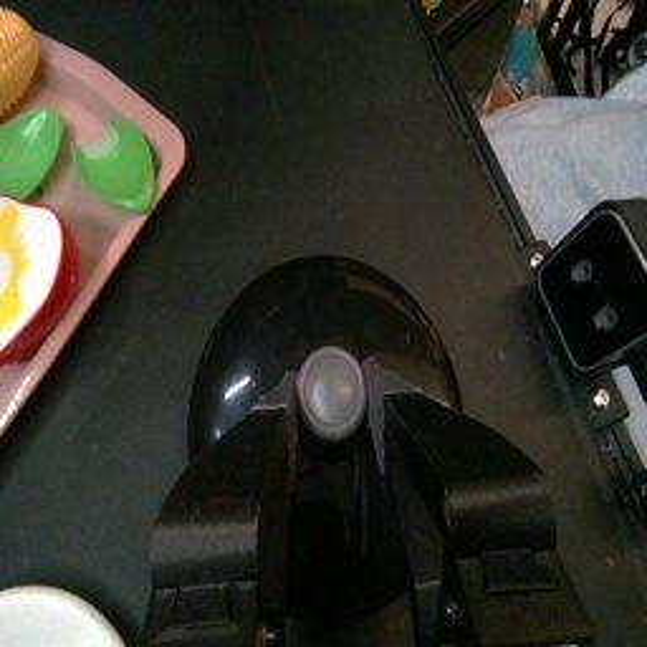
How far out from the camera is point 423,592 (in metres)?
0.099

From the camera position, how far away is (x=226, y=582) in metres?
0.069

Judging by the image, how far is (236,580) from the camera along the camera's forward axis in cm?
6.9

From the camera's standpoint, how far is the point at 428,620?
9.8 centimetres

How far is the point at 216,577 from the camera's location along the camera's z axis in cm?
6.9
